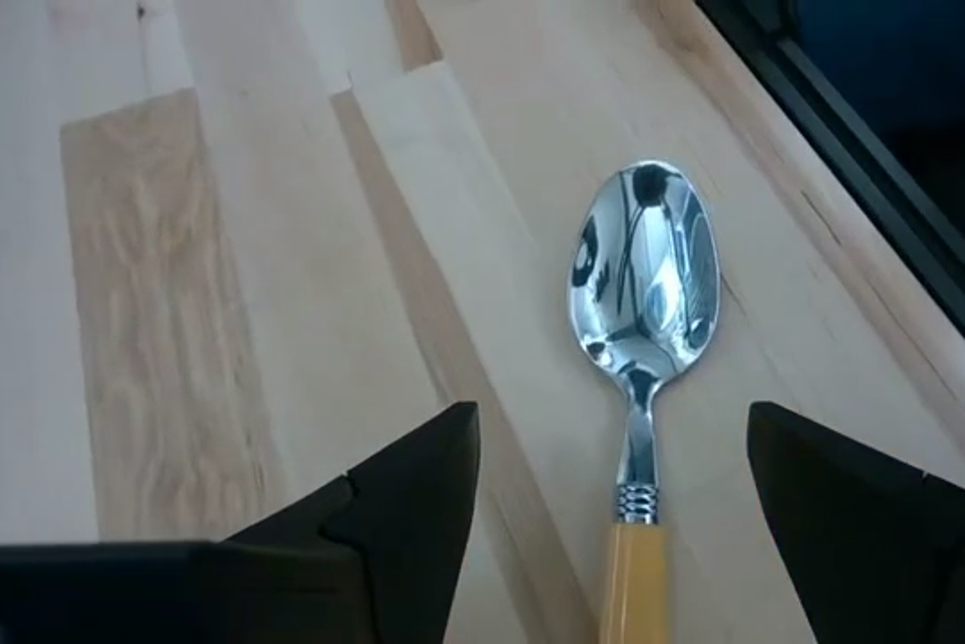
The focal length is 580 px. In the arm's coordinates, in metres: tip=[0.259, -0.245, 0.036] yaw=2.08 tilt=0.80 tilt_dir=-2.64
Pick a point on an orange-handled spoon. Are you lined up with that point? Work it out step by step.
Orange-handled spoon: at (644, 358)
Spot straight below the gripper: (602, 473)
Error right in the picture ≈ 0.010 m
Error up in the picture ≈ 0.026 m
Picture right, in the arm's axes = (cos(yaw), sin(yaw)) = (cos(2.08), sin(2.08)) = (-0.487, 0.873)
Picture up, in the arm's axes = (-sin(yaw), cos(yaw)) = (-0.873, -0.487)
Move = error right · picture right + error up · picture up = 0.010 · (-0.487, 0.873) + 0.026 · (-0.873, -0.487) = (-0.028, -0.004) m
Goal = tip + move = (0.259, -0.245) + (-0.028, -0.004) = (0.231, -0.249) m
Length of the move = √((-0.028)² + (-0.004)²) = 0.028 m
Lined up (within 0.02 m)? 0.028 ≥ 0.02, so no
